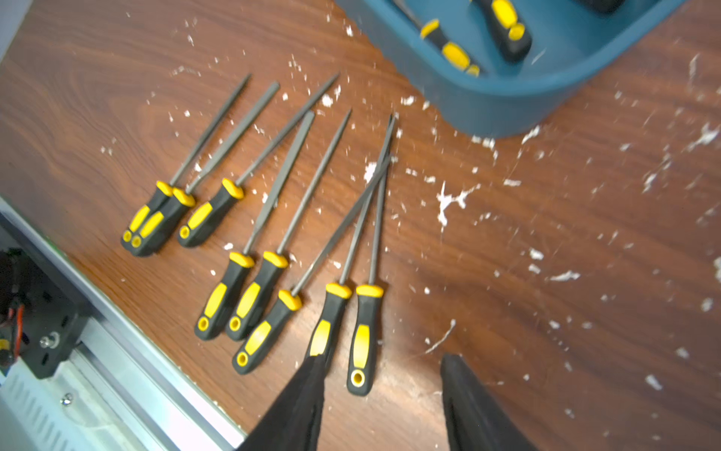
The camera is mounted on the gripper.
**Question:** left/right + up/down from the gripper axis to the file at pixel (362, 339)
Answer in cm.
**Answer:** left by 1, then down by 4

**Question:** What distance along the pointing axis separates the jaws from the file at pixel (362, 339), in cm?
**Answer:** 5

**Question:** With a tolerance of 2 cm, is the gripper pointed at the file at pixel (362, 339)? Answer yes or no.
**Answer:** no

